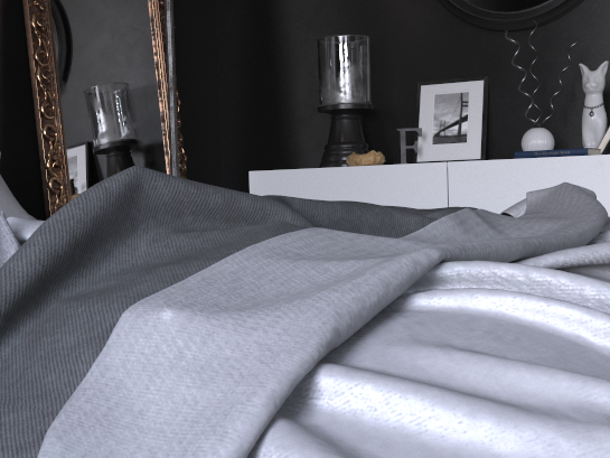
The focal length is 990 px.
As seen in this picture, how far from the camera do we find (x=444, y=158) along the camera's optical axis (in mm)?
4632

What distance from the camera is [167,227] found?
46.9 inches

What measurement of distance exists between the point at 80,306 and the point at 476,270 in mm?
412

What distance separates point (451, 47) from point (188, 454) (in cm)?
416

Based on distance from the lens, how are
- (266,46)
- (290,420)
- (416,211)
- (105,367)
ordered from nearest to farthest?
(290,420)
(105,367)
(416,211)
(266,46)

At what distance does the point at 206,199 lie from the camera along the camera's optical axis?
48.0 inches

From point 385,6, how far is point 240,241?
3887 millimetres

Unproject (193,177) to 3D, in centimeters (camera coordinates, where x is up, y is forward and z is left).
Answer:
(26, 503, 57)

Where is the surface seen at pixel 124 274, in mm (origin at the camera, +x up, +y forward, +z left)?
(-51, 1084, 198)

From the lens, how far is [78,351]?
922 mm

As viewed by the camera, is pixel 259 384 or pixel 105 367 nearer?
pixel 259 384

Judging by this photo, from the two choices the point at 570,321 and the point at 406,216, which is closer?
the point at 570,321

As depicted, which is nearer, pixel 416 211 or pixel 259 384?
pixel 259 384

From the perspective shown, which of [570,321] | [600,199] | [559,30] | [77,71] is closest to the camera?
[570,321]

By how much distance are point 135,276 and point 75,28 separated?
324cm

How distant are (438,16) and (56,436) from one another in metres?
4.19

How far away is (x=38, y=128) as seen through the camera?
3832mm

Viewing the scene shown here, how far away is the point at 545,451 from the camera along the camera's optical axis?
734mm

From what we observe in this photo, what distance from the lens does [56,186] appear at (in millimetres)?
3870

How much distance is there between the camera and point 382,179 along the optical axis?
4.19m

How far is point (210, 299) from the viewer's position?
928 millimetres

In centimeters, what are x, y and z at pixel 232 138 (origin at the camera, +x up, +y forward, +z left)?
(48, 525, 39)

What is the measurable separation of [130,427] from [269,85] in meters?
4.44
